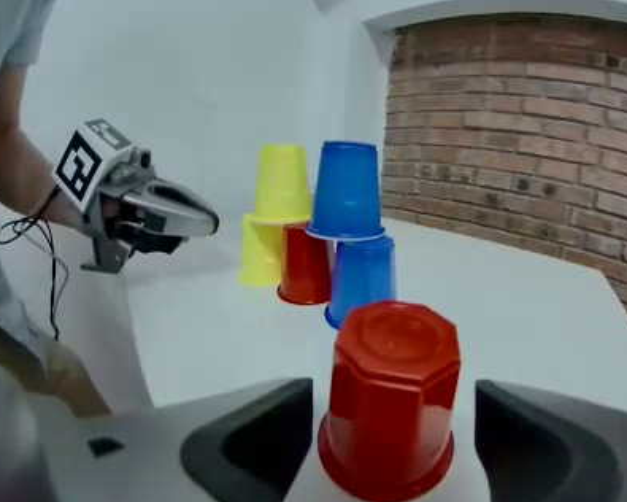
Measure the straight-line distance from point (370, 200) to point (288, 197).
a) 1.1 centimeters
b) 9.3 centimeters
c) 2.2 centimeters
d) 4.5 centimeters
b) 9.3 centimeters

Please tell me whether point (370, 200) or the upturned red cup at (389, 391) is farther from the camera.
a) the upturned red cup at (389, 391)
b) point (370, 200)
b) point (370, 200)

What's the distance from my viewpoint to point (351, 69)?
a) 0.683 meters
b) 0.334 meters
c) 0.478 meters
a) 0.683 meters

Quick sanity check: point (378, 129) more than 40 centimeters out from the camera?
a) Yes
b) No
a) Yes

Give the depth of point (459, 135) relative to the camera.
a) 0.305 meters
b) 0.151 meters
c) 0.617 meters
c) 0.617 meters

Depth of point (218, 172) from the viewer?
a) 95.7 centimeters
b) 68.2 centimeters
b) 68.2 centimeters

